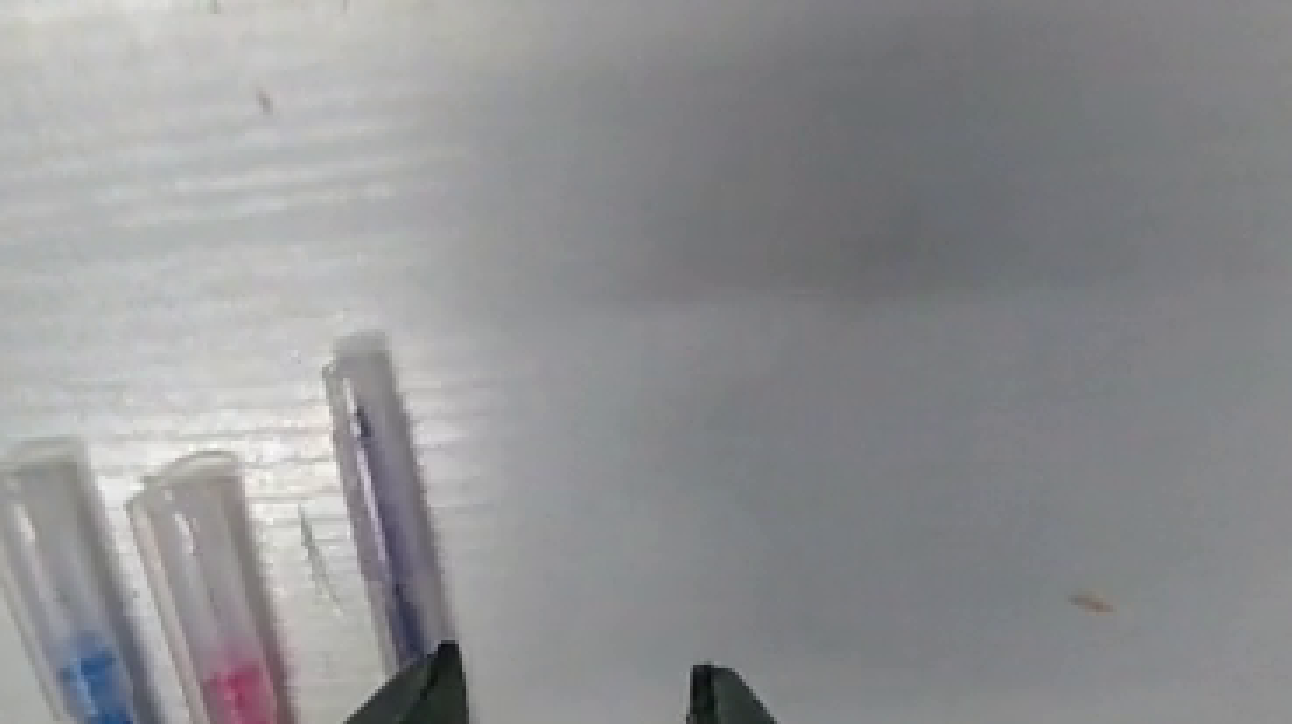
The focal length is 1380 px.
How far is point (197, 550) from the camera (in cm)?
21.3
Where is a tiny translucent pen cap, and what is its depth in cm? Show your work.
Location: (33, 501)
Endpoints: (4, 597), (103, 560)
Size in pixels = √((103 - 4)² + (597 - 560)²) = 106 px
Actual size ≈ 1.7 cm
Depth = focal length · actual size / size in pixels = 1380 · 1.7 / 106 = 22.1 cm
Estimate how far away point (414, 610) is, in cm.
21.9
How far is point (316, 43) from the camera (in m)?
0.18
